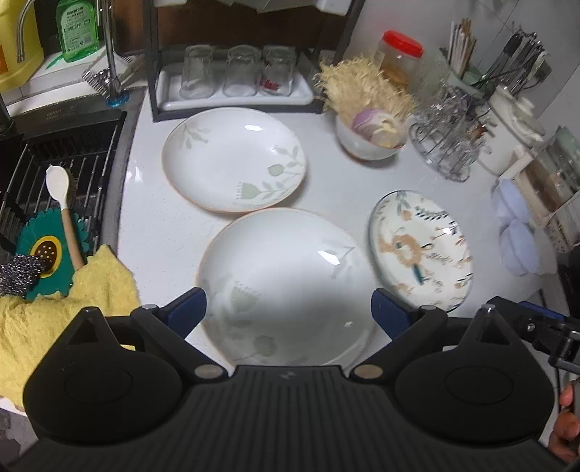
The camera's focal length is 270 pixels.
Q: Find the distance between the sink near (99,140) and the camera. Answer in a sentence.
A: The photo places the sink near (99,140) at a depth of 38.6 centimetres.
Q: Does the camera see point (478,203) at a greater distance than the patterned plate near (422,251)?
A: Yes
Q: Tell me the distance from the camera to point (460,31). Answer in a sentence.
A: Looking through the camera, point (460,31) is about 37.5 centimetres away.
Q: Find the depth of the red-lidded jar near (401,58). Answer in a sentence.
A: The red-lidded jar near (401,58) has a depth from the camera of 44.9 centimetres.
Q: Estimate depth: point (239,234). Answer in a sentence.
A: The camera sees point (239,234) at a depth of 28.2 centimetres.
